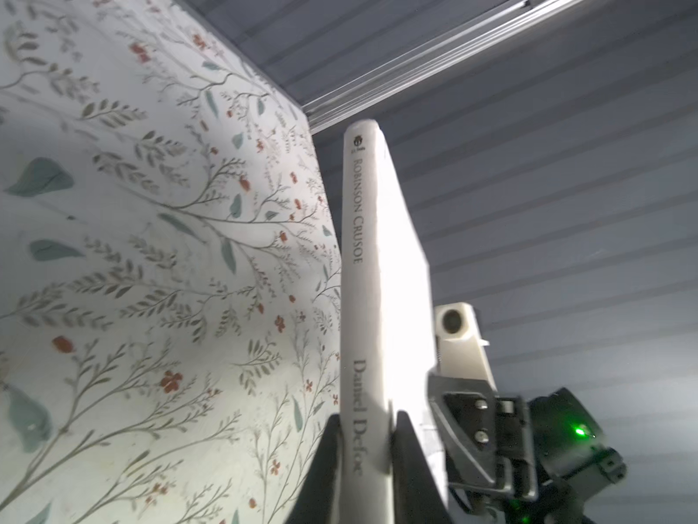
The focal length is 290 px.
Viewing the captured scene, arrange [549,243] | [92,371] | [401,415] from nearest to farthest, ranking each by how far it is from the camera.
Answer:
[401,415] → [92,371] → [549,243]

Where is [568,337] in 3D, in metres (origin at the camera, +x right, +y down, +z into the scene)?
(0.352, 0.113, 0.448)

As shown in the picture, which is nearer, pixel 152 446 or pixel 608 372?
pixel 152 446

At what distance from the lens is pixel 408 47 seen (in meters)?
0.499

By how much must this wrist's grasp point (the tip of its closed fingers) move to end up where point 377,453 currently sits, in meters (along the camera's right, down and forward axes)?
(0.002, -0.006, -0.022)

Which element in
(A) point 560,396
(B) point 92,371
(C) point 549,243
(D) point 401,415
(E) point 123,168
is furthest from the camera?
(C) point 549,243

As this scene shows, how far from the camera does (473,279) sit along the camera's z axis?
502 millimetres

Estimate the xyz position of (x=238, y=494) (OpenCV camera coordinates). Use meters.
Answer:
(-0.084, 0.167, 0.230)

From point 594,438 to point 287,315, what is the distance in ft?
1.009

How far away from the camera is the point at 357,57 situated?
1.630 ft

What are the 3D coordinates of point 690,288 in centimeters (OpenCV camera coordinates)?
(49.0, 3.5, 39.0)

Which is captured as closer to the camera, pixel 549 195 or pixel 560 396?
pixel 560 396

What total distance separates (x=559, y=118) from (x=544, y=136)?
31mm

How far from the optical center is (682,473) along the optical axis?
0.396 m

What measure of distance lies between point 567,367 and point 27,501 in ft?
1.922

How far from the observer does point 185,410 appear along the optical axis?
0.211 metres

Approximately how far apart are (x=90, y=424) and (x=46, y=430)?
18 millimetres

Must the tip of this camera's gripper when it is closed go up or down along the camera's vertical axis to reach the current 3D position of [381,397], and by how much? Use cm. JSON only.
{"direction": "up", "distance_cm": 1.7}

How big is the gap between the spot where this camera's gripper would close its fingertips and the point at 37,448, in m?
0.161

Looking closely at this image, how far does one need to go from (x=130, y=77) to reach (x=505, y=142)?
499 millimetres

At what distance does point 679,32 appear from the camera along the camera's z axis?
39.6cm

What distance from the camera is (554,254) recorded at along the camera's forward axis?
45.4cm

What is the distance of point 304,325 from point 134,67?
0.276m

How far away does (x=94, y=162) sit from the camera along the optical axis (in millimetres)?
200

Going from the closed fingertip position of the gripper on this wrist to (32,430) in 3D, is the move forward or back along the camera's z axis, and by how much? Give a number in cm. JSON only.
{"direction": "forward", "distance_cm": 5.2}

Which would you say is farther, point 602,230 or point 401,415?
point 602,230

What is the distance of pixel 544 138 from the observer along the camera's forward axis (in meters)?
0.457
